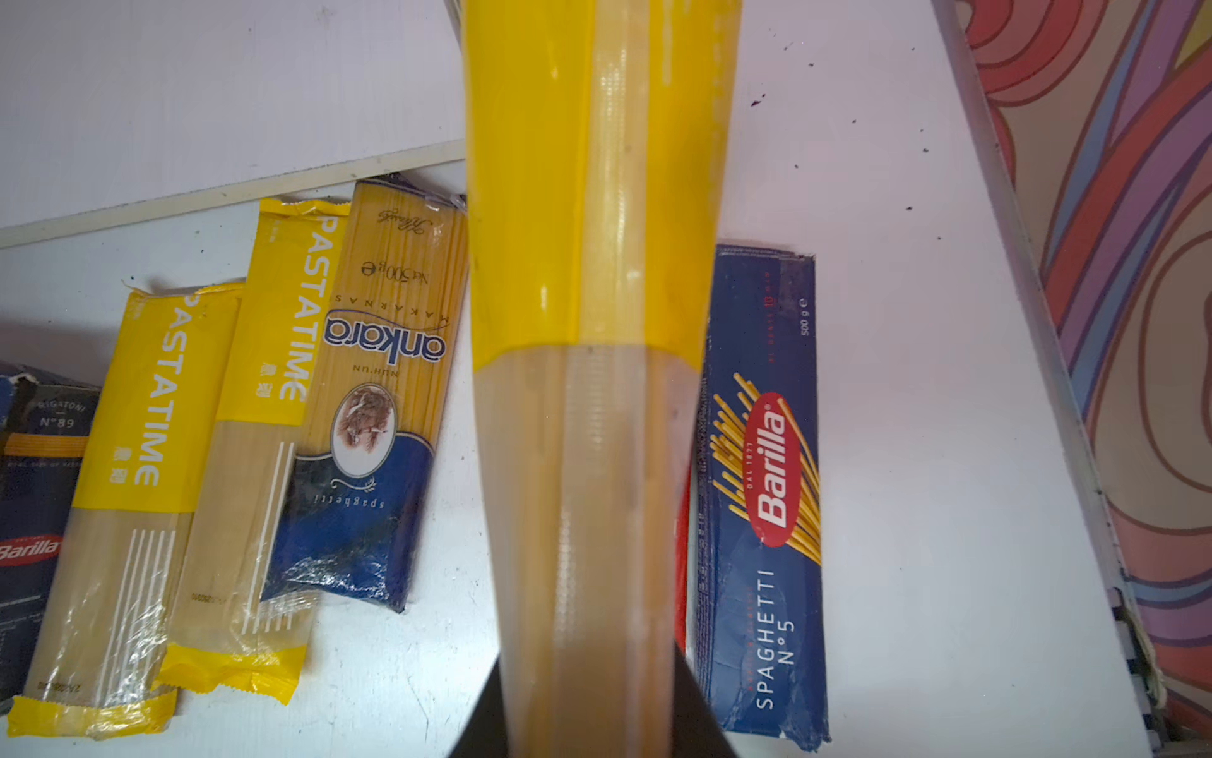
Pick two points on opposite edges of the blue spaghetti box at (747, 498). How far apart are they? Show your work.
Actual size ≈ 7.2 cm
Endpoints: (693, 500), (818, 496)
Size in pixels = √((818 − 693)² + (500 − 496)²) = 125 px
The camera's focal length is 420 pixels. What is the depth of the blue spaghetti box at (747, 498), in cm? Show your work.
Distance from the camera = focal length × actual size ÷ size in pixels = 420 × 7.2 ÷ 125 = 24.2 cm
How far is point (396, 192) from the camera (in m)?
0.30
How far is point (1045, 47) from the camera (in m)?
0.33
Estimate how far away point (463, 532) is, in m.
0.29
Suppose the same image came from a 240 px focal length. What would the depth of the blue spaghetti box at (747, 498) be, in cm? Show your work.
Distance from the camera = focal length × actual size ÷ size in pixels = 240 × 7.2 ÷ 125 = 13.8 cm
